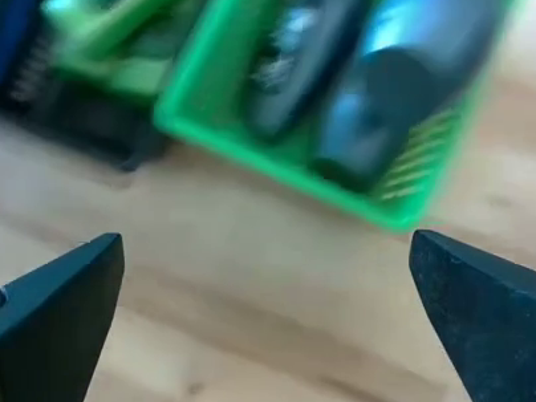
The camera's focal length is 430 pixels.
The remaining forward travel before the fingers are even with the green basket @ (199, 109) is 103 millimetres.
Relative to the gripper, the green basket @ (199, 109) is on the left.
